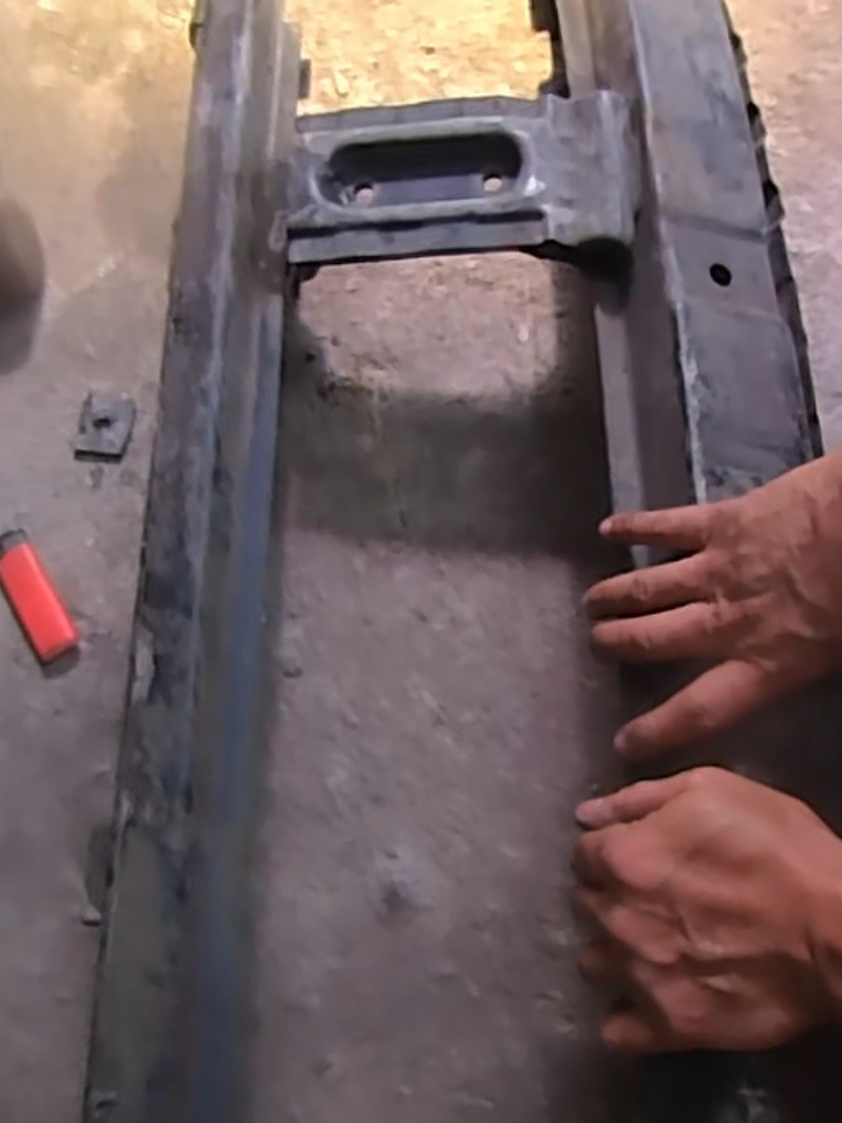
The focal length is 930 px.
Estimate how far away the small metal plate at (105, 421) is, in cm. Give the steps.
Edges: (111, 391), (97, 459)
Actual size ≈ 4.2 cm
Apparent size = √((111 - 97)² + (459 - 391)²) = 69 px
Depth = focal length · actual size / apparent size = 930 · 4.2 / 69 = 56.6 cm
